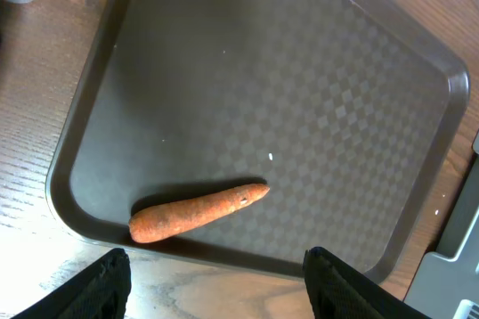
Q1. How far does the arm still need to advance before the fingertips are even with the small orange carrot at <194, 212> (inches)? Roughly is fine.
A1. 5 in.

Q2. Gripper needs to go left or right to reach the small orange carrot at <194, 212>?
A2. Left.

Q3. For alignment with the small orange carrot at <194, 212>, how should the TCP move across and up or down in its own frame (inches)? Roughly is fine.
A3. Left by 1 in, down by 3 in.

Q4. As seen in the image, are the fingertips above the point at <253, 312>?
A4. Yes.

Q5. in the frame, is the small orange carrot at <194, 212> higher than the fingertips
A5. Yes.

